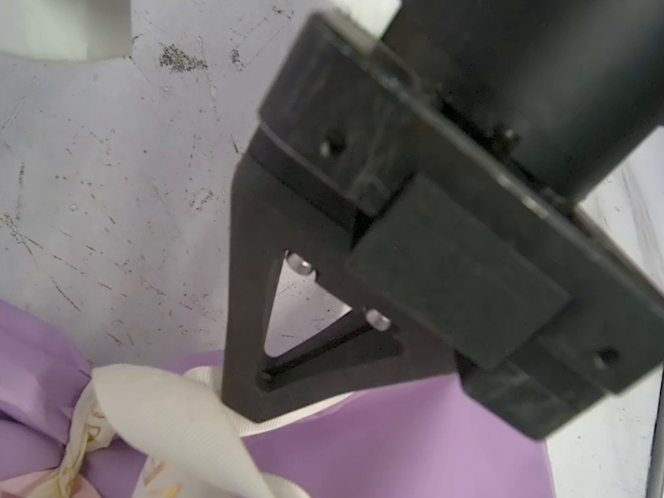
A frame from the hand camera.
[INFO] closer to viewer the point at x=101, y=429 vs the point at x=68, y=285: point at x=101, y=429
[INFO] closer one (the point at x=4, y=22, the point at x=76, y=158): point at x=4, y=22
[INFO] estimated depth of the point at x=112, y=493 (centimeters): 14.0
[INFO] the point at x=102, y=463 depth from viewpoint (centimeters): 14.5
[INFO] depth to the point at x=4, y=21 (centimeters): 8.5
